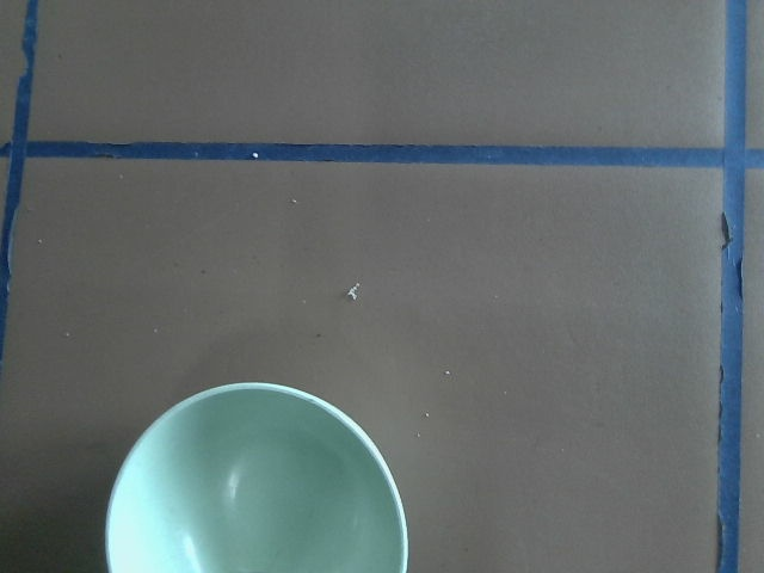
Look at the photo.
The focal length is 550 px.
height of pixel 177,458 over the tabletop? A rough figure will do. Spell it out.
Four centimetres

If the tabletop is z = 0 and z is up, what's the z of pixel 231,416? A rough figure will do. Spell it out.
Three centimetres

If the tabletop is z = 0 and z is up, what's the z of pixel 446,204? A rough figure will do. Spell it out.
Zero centimetres

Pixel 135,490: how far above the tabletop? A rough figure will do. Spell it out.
Five centimetres

